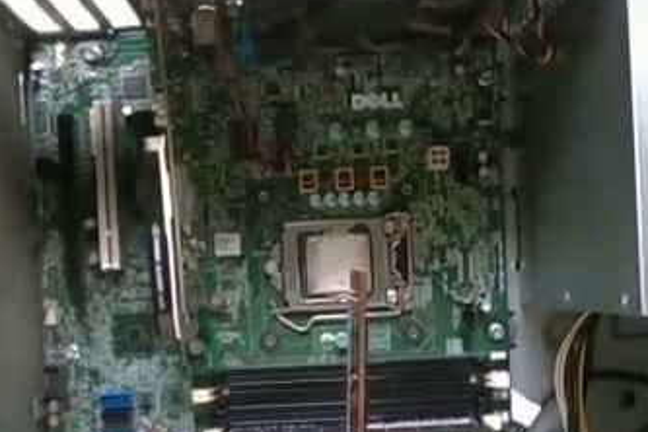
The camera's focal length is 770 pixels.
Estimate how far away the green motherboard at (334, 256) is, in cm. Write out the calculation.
Physical span ≈ 24.1 cm
Endpoints: (44, 270), (503, 249)
Span in pixels = √((503 - 44)² + (270 - 249)²) = 459 px
Depth = focal length × physical span / span in pixels = 770 × 24.1 / 459 = 40.4 cm
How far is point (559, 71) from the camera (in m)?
0.328
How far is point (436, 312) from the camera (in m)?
0.403
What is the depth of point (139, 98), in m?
0.401
